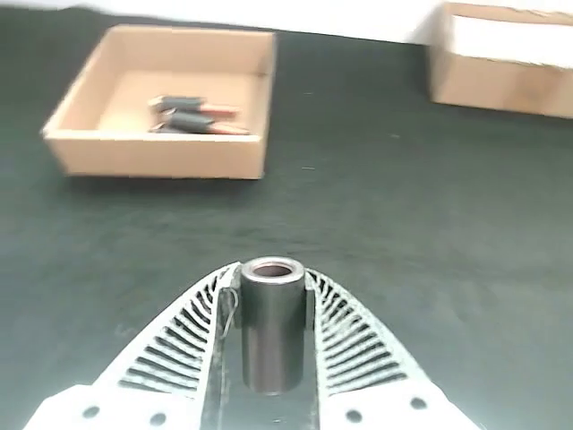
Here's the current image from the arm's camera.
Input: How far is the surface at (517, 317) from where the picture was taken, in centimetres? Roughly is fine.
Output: Maybe 26 centimetres.
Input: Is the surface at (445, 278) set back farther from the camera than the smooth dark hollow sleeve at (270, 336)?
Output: Yep
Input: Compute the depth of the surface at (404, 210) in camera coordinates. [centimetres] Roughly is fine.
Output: Maybe 31 centimetres.
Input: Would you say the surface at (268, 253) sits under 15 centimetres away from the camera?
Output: Nope
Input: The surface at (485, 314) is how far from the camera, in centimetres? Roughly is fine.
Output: Maybe 26 centimetres.
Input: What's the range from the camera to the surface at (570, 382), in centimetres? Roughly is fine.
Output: Roughly 23 centimetres.
